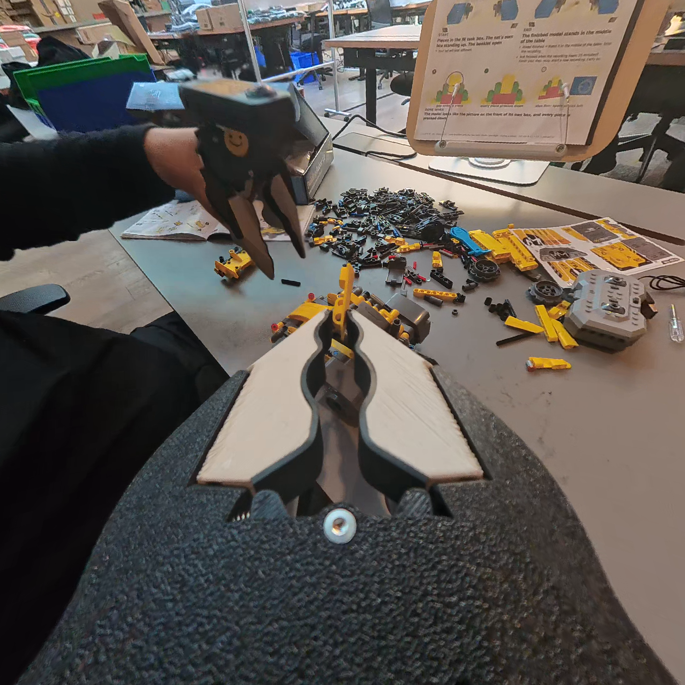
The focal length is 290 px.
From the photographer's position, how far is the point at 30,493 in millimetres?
230

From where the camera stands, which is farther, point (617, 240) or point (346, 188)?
point (346, 188)

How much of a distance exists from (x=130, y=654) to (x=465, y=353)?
33.5cm

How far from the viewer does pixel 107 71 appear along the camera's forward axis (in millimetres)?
721

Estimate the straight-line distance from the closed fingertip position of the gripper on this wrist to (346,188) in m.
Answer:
0.56

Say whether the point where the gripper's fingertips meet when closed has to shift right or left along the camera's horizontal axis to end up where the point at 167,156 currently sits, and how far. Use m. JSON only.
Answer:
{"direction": "left", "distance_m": 0.185}

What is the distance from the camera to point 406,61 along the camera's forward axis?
1.76 meters

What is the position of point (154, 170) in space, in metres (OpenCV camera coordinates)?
(-0.206, -0.189, 0.315)

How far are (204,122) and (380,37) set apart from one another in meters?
2.34

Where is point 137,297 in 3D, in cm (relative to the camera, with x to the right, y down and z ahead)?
(-110.3, -24.4, 154.4)

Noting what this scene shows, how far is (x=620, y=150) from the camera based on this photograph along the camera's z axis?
177.6 centimetres

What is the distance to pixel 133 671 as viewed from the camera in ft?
0.12

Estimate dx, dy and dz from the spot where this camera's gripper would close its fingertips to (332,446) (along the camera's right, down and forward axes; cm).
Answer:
(-0.9, 11.2, 12.0)

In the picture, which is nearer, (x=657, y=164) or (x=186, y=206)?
(x=186, y=206)

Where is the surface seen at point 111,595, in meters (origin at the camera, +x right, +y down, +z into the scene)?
(-0.037, 0.041, 0.046)

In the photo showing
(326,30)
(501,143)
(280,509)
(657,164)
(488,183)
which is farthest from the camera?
(326,30)

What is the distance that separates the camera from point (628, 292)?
31.4 centimetres

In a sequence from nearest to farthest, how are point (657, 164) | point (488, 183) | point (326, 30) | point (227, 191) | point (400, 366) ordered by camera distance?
1. point (400, 366)
2. point (227, 191)
3. point (488, 183)
4. point (657, 164)
5. point (326, 30)

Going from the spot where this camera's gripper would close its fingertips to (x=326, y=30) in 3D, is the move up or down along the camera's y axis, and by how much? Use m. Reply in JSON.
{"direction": "up", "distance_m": 4.375}

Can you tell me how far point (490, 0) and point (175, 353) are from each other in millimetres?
755

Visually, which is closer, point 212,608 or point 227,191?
point 212,608

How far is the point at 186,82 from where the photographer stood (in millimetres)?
259

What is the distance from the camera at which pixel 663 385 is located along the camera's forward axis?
11.12 inches

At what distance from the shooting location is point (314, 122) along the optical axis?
0.59 metres

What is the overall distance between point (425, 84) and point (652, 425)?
61.4 centimetres

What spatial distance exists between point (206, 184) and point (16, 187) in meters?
0.21

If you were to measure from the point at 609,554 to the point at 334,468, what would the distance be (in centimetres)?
20.9
